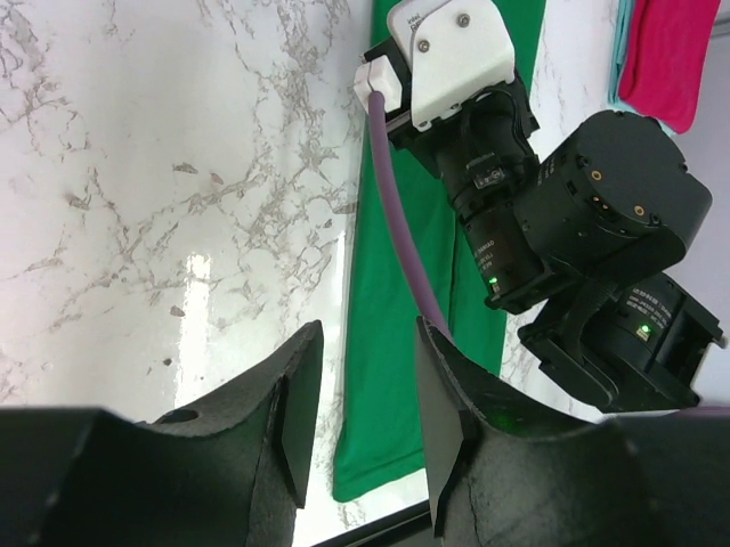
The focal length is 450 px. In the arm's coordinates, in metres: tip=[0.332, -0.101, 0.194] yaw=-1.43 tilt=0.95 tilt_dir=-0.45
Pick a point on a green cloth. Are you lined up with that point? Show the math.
Green cloth: at (379, 447)
Going straight down, the gripper lands at: (197, 272)
Offset right in the image ≈ 0.155 m
Offset up in the image ≈ -0.177 m
Image right, in the arm's axes = (cos(yaw), sin(yaw)) = (cos(-1.43), sin(-1.43)) = (0.140, -0.990)
Image up, in the arm's axes = (-sin(yaw), cos(yaw)) = (0.990, 0.140)
Move = offset right × image right + offset up × image up = 0.155 × (0.140, -0.990) + (-0.177) × (0.990, 0.140) = (-0.154, -0.178) m
Goal = tip + move = (0.332, -0.101) + (-0.154, -0.178) = (0.178, -0.279) m
Length of the move = √((-0.154)² + (-0.178)²) = 0.235 m
Lined up (within 0.02 m)? 0.235 ≥ 0.02, so no
